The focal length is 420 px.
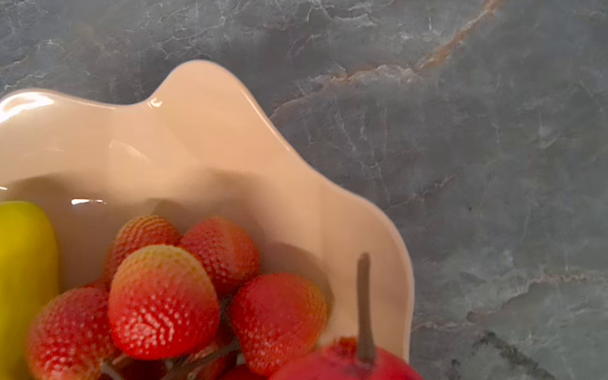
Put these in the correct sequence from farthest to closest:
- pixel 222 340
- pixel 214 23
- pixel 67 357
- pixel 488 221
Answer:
1. pixel 214 23
2. pixel 488 221
3. pixel 222 340
4. pixel 67 357

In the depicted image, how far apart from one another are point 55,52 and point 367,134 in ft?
0.699

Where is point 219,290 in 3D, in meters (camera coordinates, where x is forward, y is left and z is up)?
(0.175, 0.034, -0.039)

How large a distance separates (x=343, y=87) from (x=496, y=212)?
0.099 metres

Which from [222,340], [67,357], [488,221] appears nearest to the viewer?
[67,357]

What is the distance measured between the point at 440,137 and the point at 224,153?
4.15 inches

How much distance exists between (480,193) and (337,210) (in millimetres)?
83

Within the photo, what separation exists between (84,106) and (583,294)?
0.773 ft

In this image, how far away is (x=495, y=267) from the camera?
0.621 feet

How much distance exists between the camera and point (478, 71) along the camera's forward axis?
0.210 m

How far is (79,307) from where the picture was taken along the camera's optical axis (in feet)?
0.520

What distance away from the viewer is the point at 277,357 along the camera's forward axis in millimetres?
159

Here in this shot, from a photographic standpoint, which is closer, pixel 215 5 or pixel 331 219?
pixel 331 219

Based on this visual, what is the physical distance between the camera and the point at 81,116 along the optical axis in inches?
7.82

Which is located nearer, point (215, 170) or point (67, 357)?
point (67, 357)

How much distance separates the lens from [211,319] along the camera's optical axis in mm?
154

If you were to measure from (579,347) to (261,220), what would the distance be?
0.490 feet

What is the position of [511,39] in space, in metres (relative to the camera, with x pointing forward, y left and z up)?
(0.208, -0.104, 0.070)

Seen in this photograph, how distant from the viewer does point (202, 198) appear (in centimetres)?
20.9

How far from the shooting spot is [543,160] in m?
0.193

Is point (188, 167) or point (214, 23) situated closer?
point (188, 167)

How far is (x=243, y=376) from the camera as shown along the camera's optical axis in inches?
6.62

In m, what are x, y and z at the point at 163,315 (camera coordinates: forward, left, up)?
(0.143, 0.047, -0.040)
